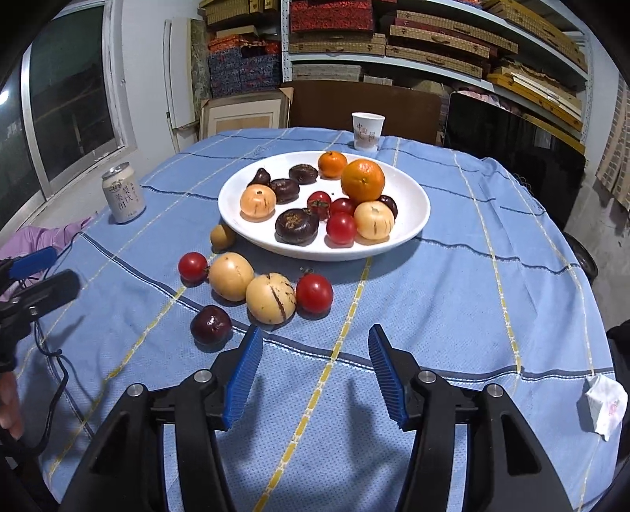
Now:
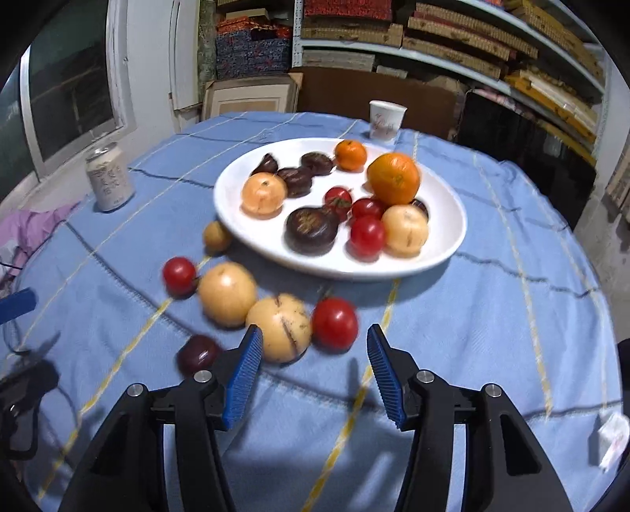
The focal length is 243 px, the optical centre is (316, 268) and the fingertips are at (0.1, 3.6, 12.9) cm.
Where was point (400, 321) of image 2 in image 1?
[371, 294]
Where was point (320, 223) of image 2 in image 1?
[302, 220]
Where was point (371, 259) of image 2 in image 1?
[345, 245]
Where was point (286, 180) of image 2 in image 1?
[276, 189]
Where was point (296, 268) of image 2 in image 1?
[285, 253]
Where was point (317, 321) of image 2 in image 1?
[300, 292]
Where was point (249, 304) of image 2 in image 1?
[247, 281]
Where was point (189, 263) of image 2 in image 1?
[201, 256]
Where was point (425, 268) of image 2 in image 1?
[388, 248]
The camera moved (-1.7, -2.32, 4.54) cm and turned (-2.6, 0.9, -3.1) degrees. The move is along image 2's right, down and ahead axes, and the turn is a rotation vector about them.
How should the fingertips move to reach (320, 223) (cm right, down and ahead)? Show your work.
Same point in image 1: (302, 220)
Lens distortion: small
Without the rotation = (302, 220) rotated by (2.6, -0.9, 3.1) degrees = (301, 208)
Parallax in x = 301 - 320 = -19 px
Pixels from centre = 301 - 316 = -15 px
Depth = (focal length * move right - pixels from centre * move ahead) / parallax = (243 * (-1.7) - (-15) * 4.54) / (-19) = (-413.1 - (-68.1)) / (-19) = -345 / (-19) = 18.2 cm
Right of the camera = (x - centre x) * depth / focal length = (320 - 316) * 18.2 / 243 = 0.3 cm
Down from the camera = (y - centre y) * depth / focal length = (223 - 268) * 18.2 / 243 = -3.4 cm
From the fingertips = (right, down, depth) - fingertips = (0.3, -3.4, 18.2) - (0.1, 3.6, 12.9) = (0.2, -7.0, 5.3) cm
Is that point where the fingertips would close? no
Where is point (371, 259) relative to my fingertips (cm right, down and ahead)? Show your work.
Same point in image 1: (345, 245)
Lens distortion: small
Without the rotation = (345, 245) rotated by (2.6, -0.9, 3.1) degrees = (343, 235)
Parallax in x = 343 - 371 = -28 px
Pixels from centre = 343 - 316 = 27 px
Depth = (focal length * move right - pixels from centre * move ahead) / parallax = (243 * (-1.7) - 27 * 4.54) / (-28) = (-413.1 - 122.58) / (-28) = -535.68 / (-28) = 19.1 cm
Right of the camera = (x - centre x) * depth / focal length = (371 - 316) * 19.1 / 243 = 4.3 cm
Down from the camera = (y - centre y) * depth / focal length = (259 - 268) * 19.1 / 243 = -0.7 cm
From the fingertips = (right, down, depth) - fingertips = (4.3, -0.7, 19.1) - (0.1, 3.6, 12.9) = (4.2, -4.3, 6.2) cm
Is that point where the fingertips would close? no
